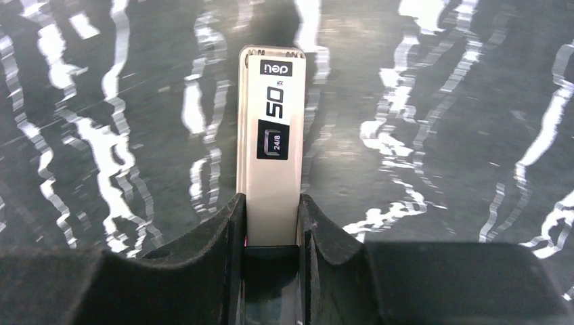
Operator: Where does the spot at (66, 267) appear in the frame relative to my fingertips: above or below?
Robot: below
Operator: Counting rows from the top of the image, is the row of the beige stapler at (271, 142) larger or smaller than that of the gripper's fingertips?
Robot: smaller
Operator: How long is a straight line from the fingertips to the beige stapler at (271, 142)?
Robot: approx 33 mm
